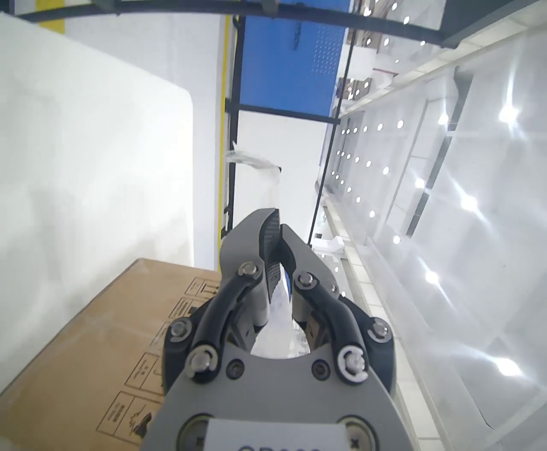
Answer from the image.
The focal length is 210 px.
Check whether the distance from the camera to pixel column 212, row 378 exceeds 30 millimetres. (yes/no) Yes
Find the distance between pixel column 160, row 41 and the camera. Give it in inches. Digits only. 39.8
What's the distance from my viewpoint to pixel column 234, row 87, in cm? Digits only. 203.5
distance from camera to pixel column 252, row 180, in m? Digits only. 2.403
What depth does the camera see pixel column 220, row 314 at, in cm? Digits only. 7.5
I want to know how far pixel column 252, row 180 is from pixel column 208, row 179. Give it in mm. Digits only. 570
